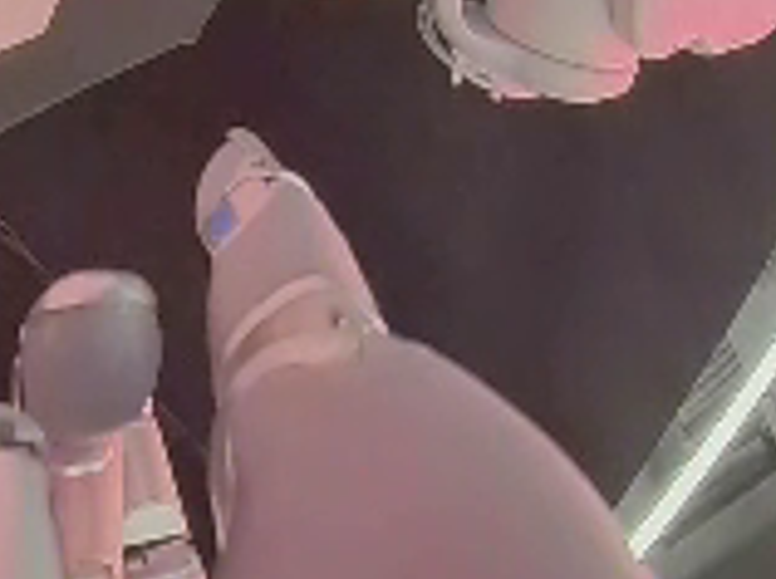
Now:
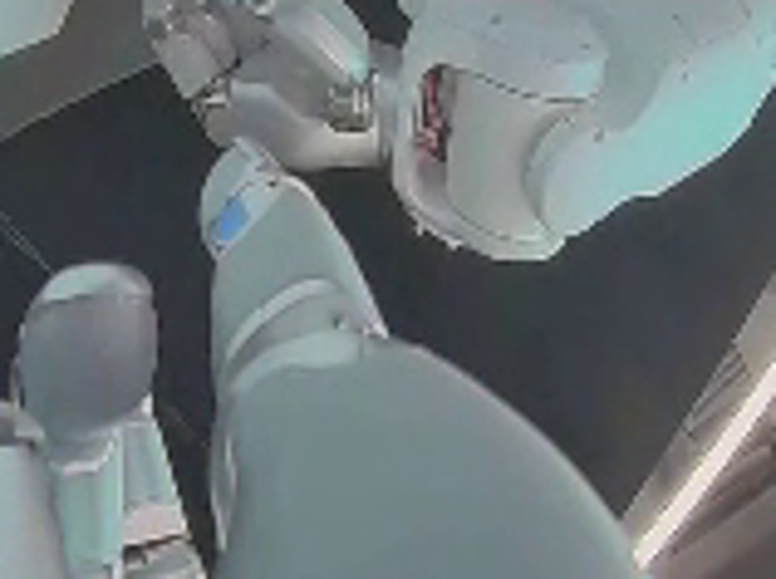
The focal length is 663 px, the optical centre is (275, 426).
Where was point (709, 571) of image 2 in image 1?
[703, 564]
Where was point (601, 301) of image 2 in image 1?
[592, 296]
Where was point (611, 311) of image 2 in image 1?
[602, 305]
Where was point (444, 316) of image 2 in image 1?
[440, 314]
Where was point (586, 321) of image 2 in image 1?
[577, 315]
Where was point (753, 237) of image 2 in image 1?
[744, 231]
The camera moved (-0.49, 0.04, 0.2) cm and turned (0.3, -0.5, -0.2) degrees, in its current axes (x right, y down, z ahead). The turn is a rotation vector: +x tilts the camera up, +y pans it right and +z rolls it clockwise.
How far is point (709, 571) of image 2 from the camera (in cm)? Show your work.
Match in image 1: (703, 564)
Lens distortion: too large to triangulate
Depth by eye ≈ 280.4 cm
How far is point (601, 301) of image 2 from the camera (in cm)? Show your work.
Match in image 1: (592, 296)
Lens distortion: too large to triangulate
Depth by eye ≈ 115.8 cm
